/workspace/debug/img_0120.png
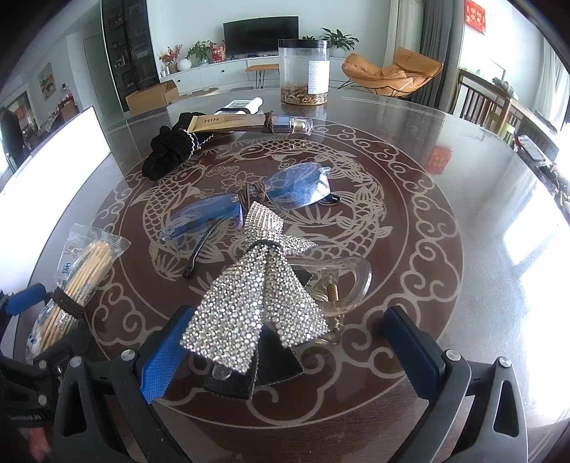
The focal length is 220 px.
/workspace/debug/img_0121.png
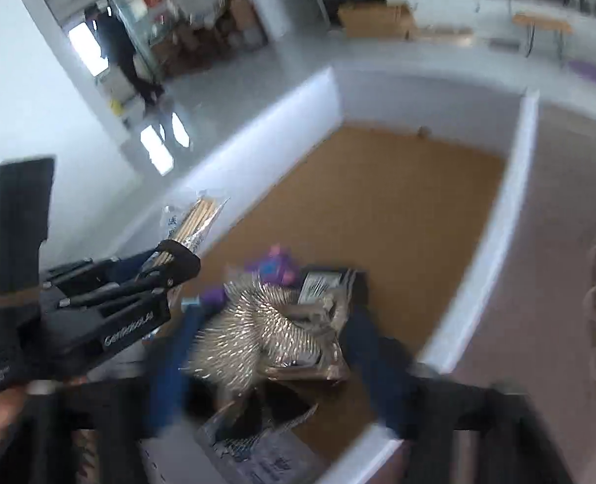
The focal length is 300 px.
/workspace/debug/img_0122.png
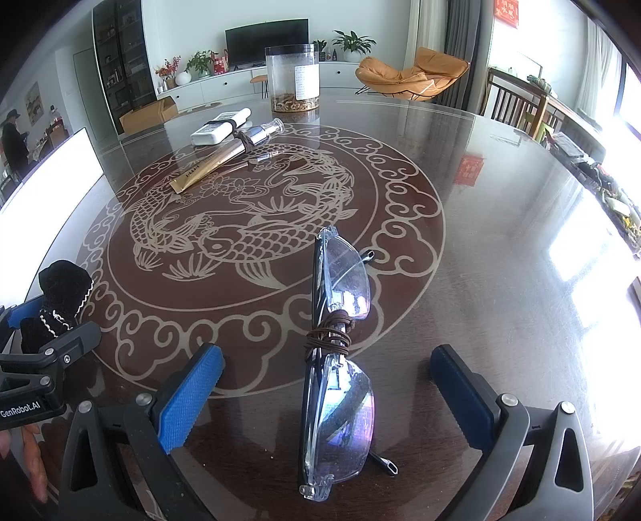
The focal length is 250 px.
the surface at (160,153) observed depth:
10.9 in.
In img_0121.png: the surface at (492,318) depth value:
8.6 in.
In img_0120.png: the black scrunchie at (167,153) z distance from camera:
7.6 in.
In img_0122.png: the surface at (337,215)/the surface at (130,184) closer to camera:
The surface at (337,215).
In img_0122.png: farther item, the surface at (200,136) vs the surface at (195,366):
The surface at (200,136).
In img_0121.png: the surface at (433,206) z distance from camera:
12.4 in.
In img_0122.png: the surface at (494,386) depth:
4.0 in.
